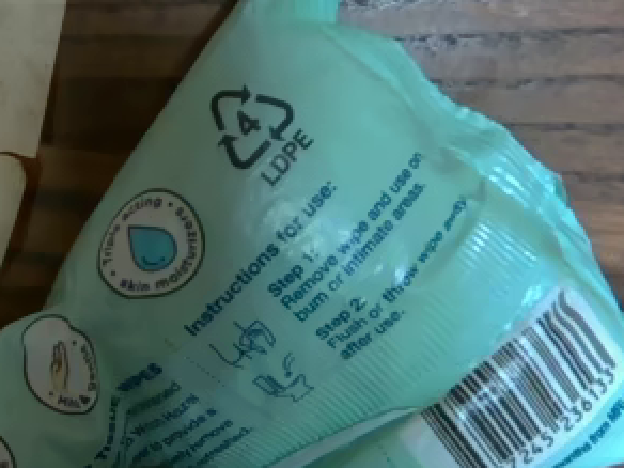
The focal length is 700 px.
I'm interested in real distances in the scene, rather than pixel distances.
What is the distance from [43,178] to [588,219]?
0.262 ft

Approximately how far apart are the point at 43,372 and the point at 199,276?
0.073 ft

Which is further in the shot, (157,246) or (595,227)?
(595,227)

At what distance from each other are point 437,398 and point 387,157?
0.096ft

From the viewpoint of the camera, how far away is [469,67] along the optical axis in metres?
0.103

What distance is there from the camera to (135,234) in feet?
0.259

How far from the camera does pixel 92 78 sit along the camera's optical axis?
3.74 inches

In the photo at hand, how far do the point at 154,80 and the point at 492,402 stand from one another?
61 mm

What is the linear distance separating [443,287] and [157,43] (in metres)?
0.051

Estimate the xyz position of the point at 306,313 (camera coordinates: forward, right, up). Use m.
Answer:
(0.080, -0.001, -0.009)

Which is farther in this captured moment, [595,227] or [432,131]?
[595,227]

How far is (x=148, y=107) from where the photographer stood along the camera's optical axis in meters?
0.097

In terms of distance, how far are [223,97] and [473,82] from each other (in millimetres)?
41

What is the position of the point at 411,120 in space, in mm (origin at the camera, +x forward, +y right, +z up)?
(83, 11, 13)

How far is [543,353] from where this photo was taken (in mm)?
86

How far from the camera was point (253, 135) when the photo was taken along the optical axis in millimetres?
78

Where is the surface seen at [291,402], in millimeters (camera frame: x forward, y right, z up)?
(82, -3, -20)

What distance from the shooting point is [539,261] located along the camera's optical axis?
86 mm

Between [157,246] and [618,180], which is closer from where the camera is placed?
[157,246]

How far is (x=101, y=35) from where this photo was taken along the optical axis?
9.4cm

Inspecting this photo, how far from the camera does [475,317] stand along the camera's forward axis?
0.083m
